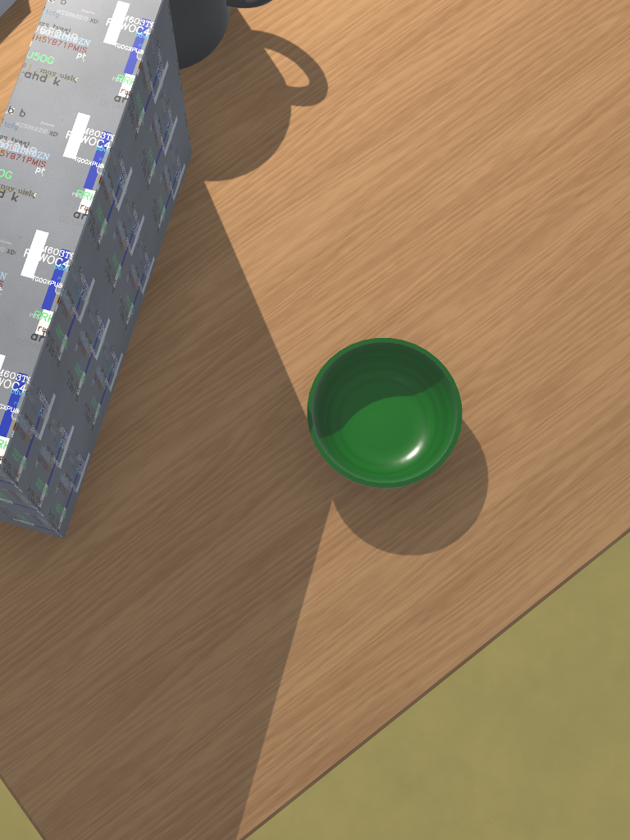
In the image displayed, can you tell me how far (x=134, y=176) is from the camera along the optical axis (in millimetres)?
777

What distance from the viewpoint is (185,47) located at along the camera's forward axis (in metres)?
0.91

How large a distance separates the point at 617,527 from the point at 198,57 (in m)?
0.40

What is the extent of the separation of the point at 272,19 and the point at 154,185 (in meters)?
0.18

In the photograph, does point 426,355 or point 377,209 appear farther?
point 377,209

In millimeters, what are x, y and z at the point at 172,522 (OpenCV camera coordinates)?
(-86, 62, 859)

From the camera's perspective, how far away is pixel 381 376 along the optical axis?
34.58 inches

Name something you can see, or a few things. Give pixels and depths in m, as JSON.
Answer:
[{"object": "bowl", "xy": [384, 413], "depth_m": 0.875}]

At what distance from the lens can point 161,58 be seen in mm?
762

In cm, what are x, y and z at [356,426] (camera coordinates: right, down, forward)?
(2.5, 0.4, 87.2)

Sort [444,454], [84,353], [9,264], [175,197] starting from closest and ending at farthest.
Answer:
1. [9,264]
2. [84,353]
3. [444,454]
4. [175,197]

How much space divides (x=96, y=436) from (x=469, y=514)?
23.2cm

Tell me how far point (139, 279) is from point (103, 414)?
85 mm

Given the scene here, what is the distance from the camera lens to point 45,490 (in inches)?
30.33

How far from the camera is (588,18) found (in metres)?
0.95

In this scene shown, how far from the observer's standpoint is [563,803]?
1.48 metres

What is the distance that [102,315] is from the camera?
31.20 inches

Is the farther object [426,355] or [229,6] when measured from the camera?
[229,6]
